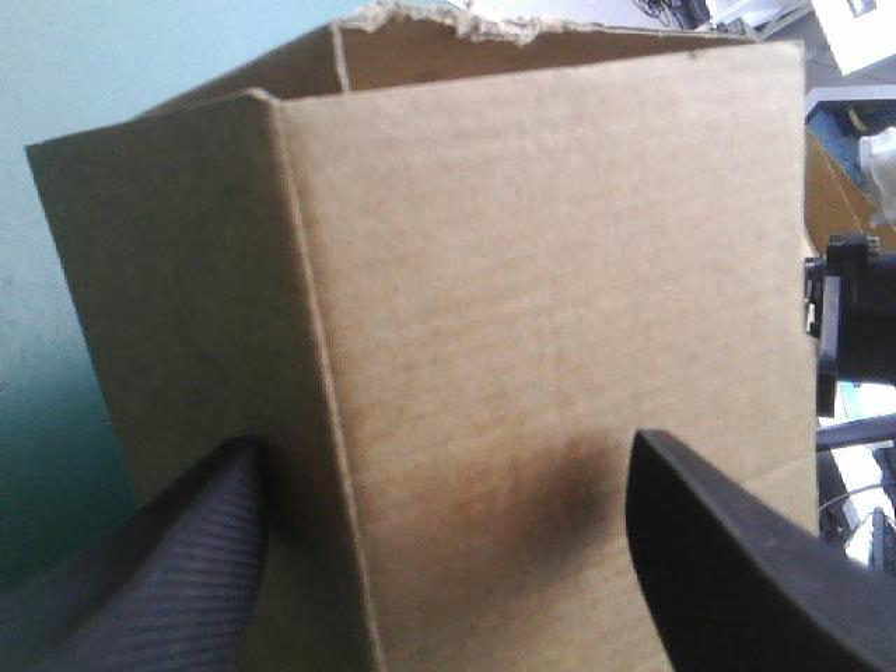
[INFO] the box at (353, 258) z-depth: 9.9 cm
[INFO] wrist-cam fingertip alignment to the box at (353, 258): left: 1.4 cm, then up: 4.3 cm
